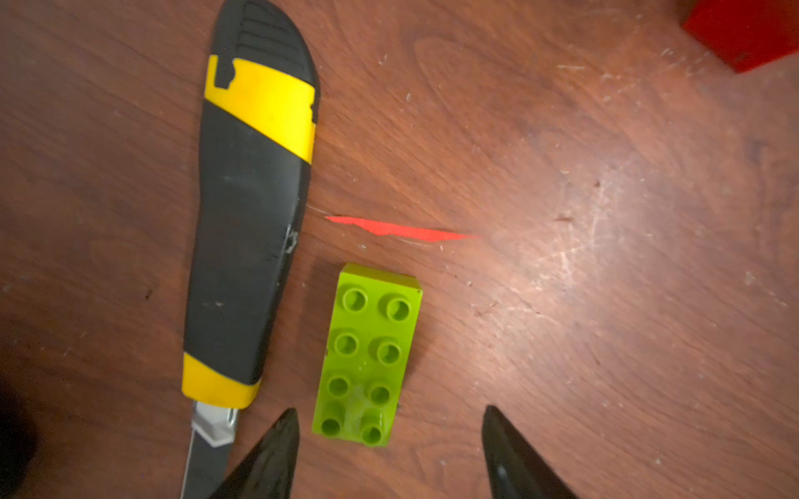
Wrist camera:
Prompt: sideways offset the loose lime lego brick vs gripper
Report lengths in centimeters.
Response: 1.0 to the left

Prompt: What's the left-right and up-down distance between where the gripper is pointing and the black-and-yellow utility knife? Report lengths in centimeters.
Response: 5.3 to the left and 5.4 up

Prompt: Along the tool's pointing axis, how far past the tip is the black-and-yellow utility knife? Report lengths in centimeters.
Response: 3.7

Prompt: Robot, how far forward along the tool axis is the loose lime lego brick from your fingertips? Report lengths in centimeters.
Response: 1.9

